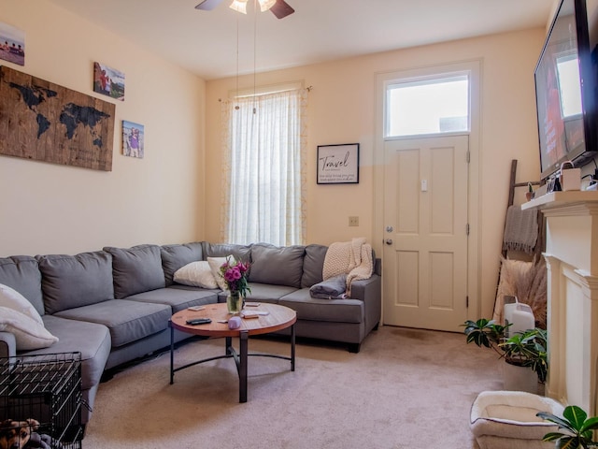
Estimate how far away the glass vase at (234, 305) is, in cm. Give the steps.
Endpoints: (235, 292), (235, 315)
Physical size ≈ 16.2 cm
Apparent size = 315 - 292 = 23 px
Focal length ≈ 380 px
Distance = focal length * physical size / apparent size = 380 * 16.2 / 23 = 267.7 cm
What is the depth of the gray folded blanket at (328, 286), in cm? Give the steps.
Endpoints: (310, 288), (346, 286)
Physical size ≈ 31.9 cm
Apparent size = sqrt((346 - 310)^2 + (288 - 286)^2) = 36 px
Distance = focal length * physical size / apparent size = 380 * 31.9 / 36 = 336.7 cm
